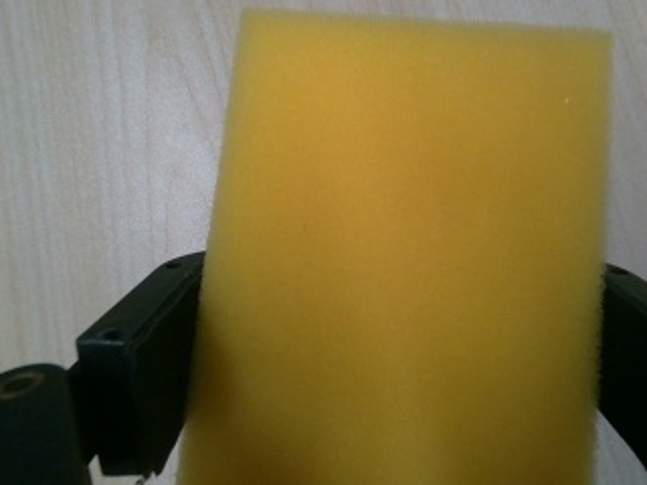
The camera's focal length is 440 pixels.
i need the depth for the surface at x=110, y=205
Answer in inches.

4.7in

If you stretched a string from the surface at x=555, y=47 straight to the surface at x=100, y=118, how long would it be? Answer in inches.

4.4in

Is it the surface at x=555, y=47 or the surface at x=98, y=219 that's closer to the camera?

the surface at x=555, y=47

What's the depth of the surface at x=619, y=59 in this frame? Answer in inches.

4.3in

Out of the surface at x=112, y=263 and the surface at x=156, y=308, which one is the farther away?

the surface at x=112, y=263

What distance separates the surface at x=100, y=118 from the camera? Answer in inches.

4.8in

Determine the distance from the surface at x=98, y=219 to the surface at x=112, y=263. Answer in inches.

0.5in

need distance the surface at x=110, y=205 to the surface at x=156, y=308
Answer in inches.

2.3in

